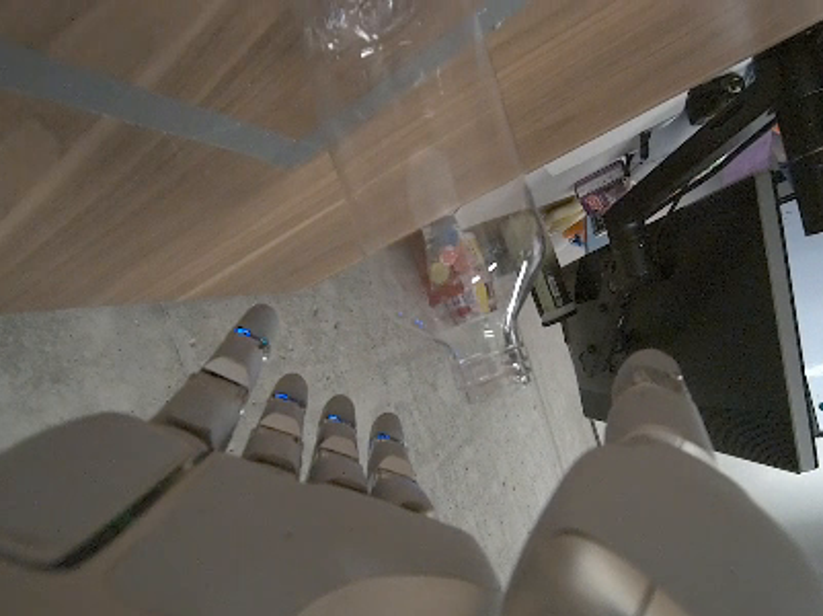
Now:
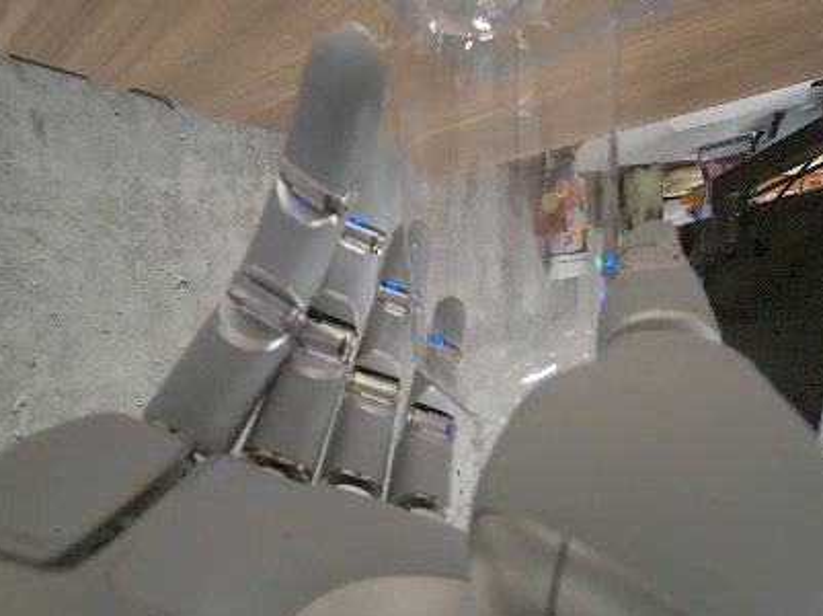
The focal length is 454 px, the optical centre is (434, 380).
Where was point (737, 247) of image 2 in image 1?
[646, 277]
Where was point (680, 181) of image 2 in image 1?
[562, 220]
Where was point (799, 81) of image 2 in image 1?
[680, 91]
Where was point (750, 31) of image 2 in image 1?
[628, 35]
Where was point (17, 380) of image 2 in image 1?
out of view
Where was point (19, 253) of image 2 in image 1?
out of view
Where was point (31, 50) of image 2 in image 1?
out of view
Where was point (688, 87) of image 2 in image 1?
[561, 124]
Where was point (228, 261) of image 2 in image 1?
out of view
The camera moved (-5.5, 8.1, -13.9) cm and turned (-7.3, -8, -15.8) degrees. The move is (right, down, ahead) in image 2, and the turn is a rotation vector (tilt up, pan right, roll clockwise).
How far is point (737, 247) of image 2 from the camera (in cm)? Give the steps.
Match in image 1: (646, 277)
Lens distortion: small, but non-square pixels can throw off triangulation
Depth ≈ 69.6 cm
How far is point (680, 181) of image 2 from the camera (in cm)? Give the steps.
Match in image 1: (562, 220)
Lens distortion: small, but non-square pixels can throw off triangulation
Depth ≈ 103.4 cm
